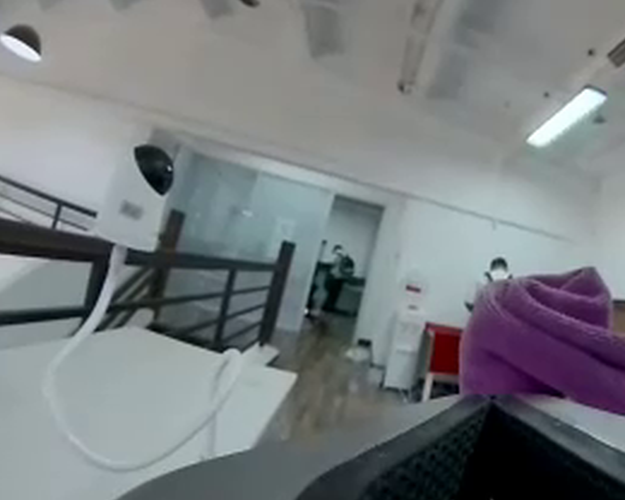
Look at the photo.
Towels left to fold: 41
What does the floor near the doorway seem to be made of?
It looks like wood or a wood-style laminate.
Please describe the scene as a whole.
This is a tilted view of a bright indoor space with white walls, dark railings and lights on the ceiling. A white device with a cable stands by a white surface on the left, and a purple fabric item is on the right. In the background there are glass panels, an open doorway and what look like people.
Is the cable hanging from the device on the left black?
No, the cable is white.
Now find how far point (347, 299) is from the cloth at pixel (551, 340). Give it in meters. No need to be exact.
6.4 m
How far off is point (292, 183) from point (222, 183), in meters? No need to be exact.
1.2 m
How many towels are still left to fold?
41 towels
